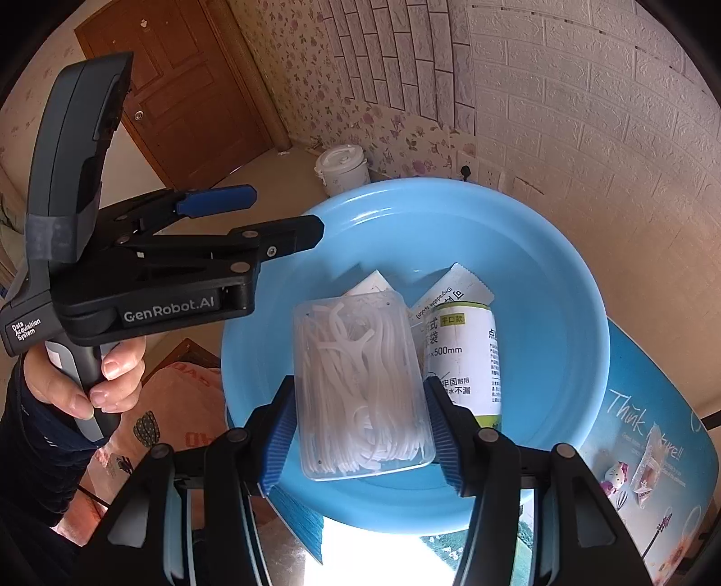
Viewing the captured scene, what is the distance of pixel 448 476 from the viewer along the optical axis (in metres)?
0.076

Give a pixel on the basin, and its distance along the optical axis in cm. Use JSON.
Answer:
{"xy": [563, 270], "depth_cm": 15.8}

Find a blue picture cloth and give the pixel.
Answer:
(654,406)

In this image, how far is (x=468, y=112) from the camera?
0.587m

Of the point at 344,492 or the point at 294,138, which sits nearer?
the point at 344,492

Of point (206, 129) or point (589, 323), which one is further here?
point (206, 129)

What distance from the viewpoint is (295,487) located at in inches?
4.62

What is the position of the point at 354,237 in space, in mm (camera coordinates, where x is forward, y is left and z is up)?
(245, 6, 66)

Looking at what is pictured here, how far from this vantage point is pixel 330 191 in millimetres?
1219

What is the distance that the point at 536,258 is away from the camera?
18.3cm

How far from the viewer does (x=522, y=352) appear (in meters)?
0.202

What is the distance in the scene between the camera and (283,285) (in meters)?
0.218

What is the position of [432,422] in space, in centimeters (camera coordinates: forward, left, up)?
(10.2, -2.9, -4.6)

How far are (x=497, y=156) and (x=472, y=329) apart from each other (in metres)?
0.725

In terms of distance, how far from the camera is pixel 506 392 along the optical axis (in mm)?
199

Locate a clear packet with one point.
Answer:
(649, 469)

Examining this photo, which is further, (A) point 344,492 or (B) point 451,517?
(A) point 344,492

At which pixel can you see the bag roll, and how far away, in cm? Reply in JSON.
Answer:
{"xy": [469, 356], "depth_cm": 14.3}

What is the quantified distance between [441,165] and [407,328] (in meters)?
0.927

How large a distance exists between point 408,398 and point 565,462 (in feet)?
0.226

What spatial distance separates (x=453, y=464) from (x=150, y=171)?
2.410 meters
